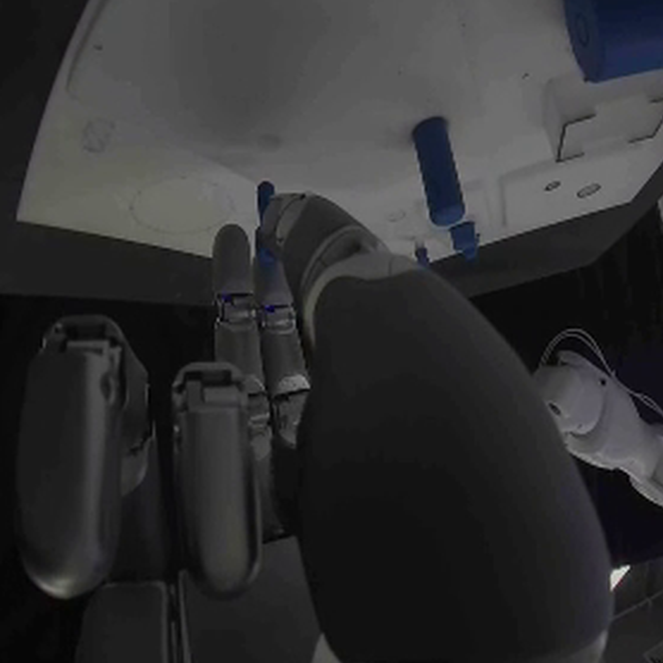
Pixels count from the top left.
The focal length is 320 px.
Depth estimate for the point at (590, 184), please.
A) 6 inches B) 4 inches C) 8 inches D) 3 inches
C

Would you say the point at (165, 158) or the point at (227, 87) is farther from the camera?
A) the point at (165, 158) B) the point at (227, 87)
A

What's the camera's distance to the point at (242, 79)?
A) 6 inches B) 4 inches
B

